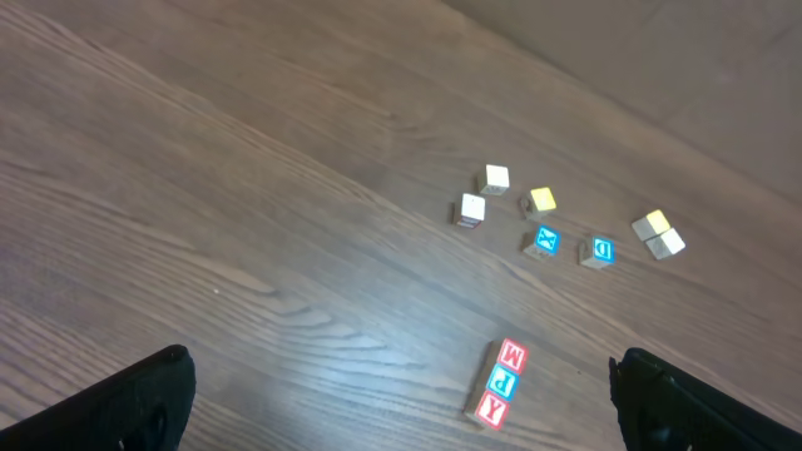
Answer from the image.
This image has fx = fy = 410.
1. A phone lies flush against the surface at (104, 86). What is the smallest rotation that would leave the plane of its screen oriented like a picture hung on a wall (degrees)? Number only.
90
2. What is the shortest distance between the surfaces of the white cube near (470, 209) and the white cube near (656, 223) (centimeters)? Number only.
25
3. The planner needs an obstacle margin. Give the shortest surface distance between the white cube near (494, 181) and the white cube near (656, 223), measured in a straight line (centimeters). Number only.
21
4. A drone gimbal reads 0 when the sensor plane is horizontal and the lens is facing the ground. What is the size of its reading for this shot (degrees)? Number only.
26
